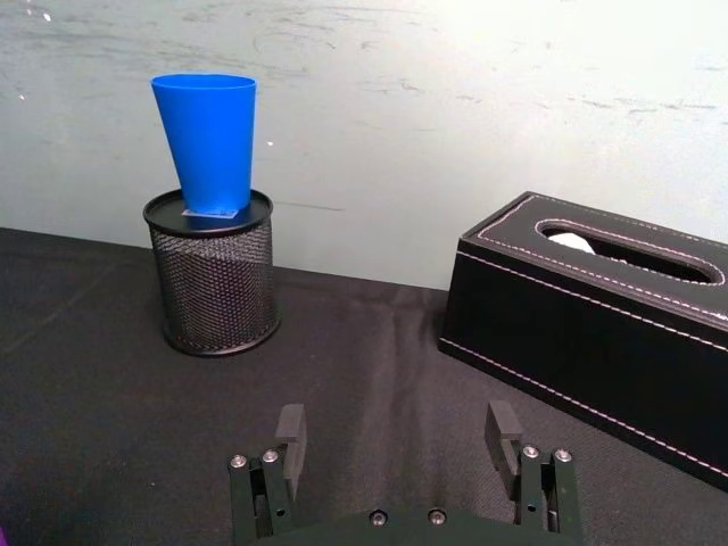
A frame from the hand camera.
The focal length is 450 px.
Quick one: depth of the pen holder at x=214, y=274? 0.285 m
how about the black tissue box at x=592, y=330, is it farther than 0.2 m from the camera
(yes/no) yes
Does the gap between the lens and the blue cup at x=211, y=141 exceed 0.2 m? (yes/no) yes
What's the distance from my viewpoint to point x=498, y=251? 0.274 m
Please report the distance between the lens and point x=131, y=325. 0.342 m
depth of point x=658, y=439 0.259 m
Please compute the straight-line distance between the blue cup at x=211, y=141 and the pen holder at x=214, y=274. 0.082 m
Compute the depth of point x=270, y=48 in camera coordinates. 0.581 m
